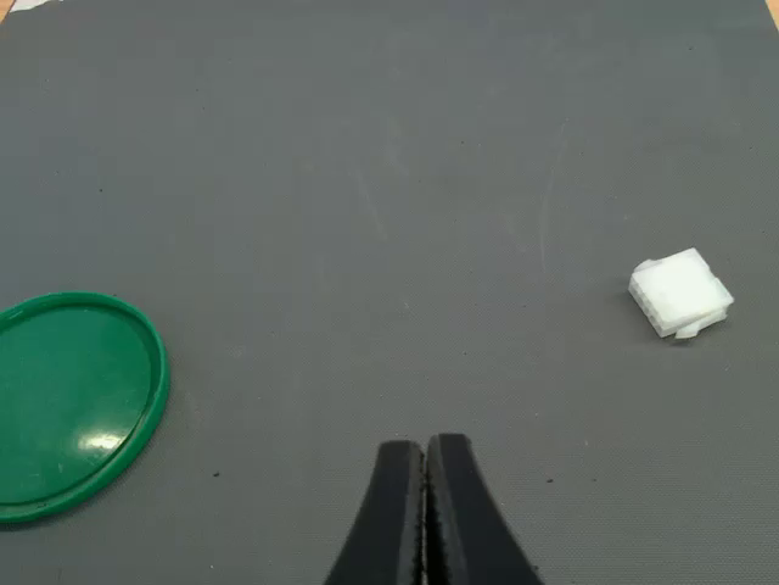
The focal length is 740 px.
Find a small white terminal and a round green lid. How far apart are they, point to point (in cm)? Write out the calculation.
Small white terminal: pixel (681, 293), depth ~ 24.8 cm
Round green lid: pixel (67, 400), depth ~ 25.8 cm
Gap across the image ~ 21.2 cm
Depth gap = 25.8 - 24.8 = 1.0 cm
Distance = sqrt(gap across the image**2 + depth gap**2) = sqrt(21.2**2 + 1.0**2) = 21.2 cm
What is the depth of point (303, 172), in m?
0.316
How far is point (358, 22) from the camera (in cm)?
37.2
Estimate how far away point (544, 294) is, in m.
0.267
